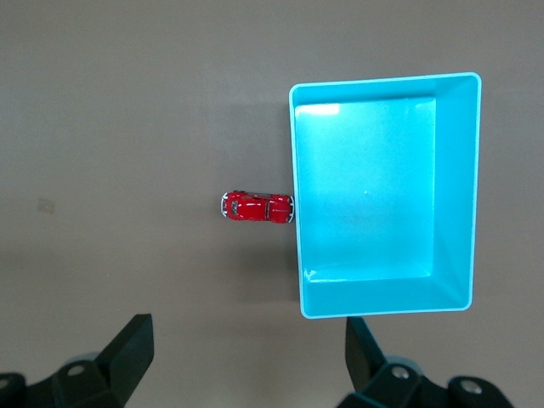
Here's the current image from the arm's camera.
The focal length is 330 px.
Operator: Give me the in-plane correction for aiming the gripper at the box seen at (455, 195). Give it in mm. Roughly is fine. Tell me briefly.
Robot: Just 276 mm to the right and 37 mm up.
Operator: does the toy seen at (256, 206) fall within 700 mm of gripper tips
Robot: Yes.
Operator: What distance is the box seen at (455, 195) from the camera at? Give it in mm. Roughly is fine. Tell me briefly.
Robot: Around 473 mm.
